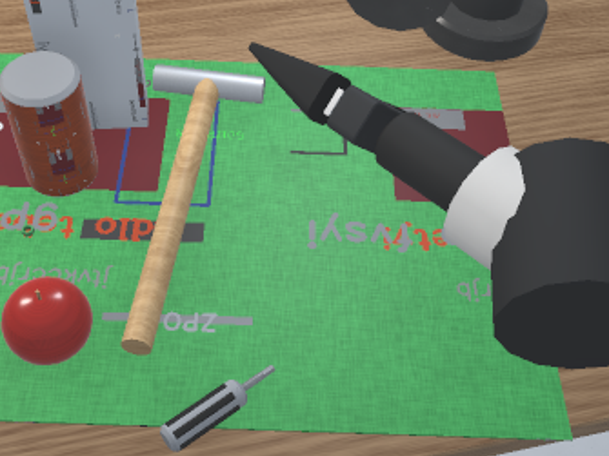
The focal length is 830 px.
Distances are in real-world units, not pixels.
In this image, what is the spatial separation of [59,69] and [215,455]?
0.332 m

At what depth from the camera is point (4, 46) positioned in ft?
2.850

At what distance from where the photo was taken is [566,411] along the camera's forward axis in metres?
0.653

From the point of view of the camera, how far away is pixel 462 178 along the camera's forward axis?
1.785 ft

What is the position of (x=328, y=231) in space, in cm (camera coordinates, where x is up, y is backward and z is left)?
(-0.3, -74.3, -2.1)

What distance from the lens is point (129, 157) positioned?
2.567ft

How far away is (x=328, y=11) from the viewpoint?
933 millimetres

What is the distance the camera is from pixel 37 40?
2.317 feet

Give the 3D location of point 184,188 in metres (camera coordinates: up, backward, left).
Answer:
(0.036, -0.733, 0.106)

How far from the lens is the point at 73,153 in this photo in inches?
27.93

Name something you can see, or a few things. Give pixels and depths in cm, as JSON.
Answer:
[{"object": "can", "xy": [49, 122], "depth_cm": 66.9}, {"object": "hammer", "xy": [180, 188], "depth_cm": 73.1}, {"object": "box", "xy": [89, 20], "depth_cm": 69.7}, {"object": "screwdriver", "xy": [208, 411], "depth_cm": 60.8}]

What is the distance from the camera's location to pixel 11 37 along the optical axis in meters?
0.878
